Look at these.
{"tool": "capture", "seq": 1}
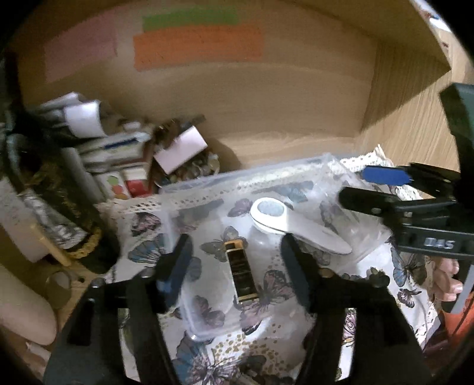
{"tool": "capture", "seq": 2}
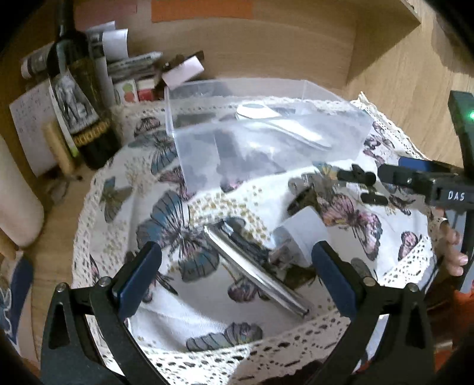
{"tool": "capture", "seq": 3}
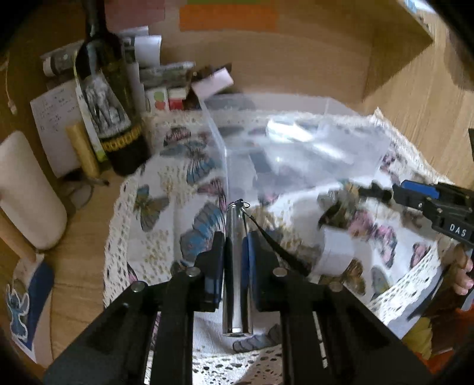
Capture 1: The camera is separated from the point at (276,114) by 0.33 m.
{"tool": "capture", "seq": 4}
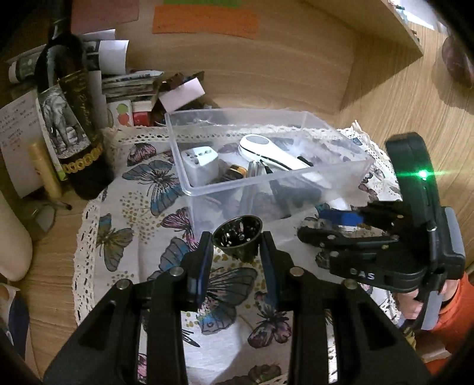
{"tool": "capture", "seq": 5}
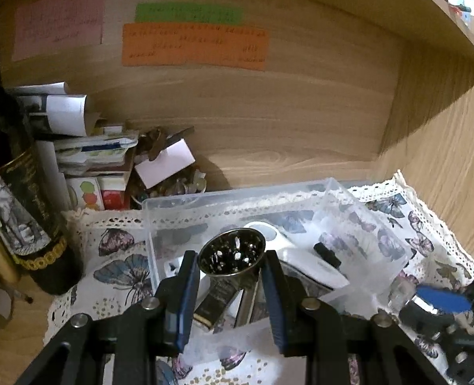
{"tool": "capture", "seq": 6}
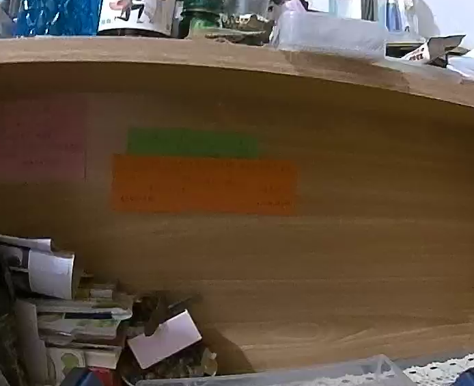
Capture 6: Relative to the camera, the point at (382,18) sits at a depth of 0.43 m.
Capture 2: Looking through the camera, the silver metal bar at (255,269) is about 0.12 m away.
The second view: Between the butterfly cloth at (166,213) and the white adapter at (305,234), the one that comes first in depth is the white adapter.
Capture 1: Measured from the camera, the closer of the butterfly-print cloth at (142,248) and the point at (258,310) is the point at (258,310).
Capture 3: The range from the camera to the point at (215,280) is 0.07 m.
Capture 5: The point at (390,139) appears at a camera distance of 0.46 m.
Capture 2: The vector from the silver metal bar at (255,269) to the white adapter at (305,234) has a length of 0.04 m.
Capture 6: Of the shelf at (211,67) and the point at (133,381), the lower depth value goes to the shelf at (211,67).
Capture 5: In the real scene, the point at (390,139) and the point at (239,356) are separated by 0.51 m, point to point.
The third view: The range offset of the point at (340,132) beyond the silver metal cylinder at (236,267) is 0.20 m.
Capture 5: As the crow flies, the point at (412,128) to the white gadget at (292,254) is 0.38 m.
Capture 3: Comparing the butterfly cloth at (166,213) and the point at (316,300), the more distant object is the butterfly cloth at (166,213).
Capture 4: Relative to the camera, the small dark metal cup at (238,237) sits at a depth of 0.13 m.
